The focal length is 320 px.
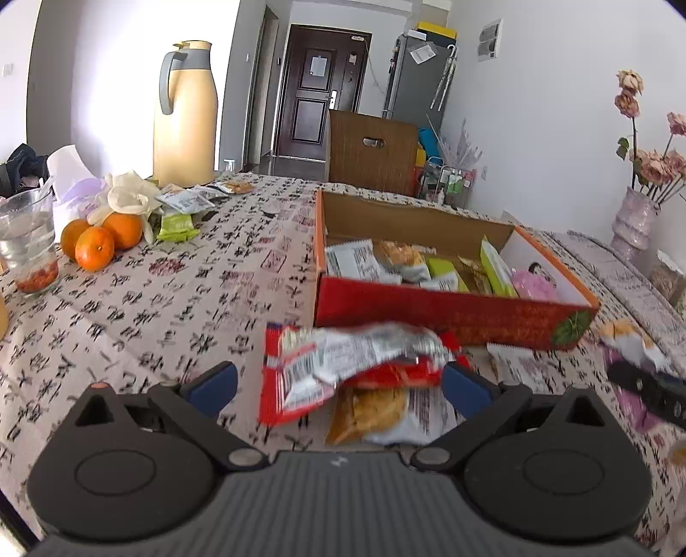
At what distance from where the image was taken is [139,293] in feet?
0.95

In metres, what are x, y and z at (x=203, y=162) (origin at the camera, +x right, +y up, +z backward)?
(-0.282, 0.253, -0.581)

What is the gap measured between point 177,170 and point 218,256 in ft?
1.04

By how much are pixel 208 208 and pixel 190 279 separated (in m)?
0.18

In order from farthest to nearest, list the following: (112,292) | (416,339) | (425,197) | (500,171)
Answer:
(425,197)
(500,171)
(112,292)
(416,339)

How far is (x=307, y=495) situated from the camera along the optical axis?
0.156 ft

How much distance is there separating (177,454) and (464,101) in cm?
289.4

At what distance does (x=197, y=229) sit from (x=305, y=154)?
4582 millimetres

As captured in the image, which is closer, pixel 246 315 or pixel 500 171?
pixel 246 315

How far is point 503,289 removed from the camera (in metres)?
0.33

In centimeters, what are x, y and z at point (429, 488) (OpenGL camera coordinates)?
(1.6, -3.7, -4.9)

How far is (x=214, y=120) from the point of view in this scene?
0.57 metres

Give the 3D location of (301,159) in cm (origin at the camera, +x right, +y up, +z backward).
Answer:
(-57.9, 184.9, -443.6)

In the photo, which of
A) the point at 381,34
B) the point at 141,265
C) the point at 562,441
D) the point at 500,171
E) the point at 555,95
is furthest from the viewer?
the point at 381,34

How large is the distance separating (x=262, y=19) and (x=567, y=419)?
387.7 centimetres

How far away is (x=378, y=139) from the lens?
1.21m

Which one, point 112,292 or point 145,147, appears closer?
point 112,292

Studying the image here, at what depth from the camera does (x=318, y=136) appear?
4473 millimetres

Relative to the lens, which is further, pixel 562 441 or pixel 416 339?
pixel 416 339

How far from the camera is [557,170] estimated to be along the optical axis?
3.777 feet

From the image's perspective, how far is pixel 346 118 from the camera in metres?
1.14

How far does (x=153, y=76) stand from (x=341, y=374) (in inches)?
125.34

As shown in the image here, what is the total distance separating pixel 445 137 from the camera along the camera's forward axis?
2.67 meters
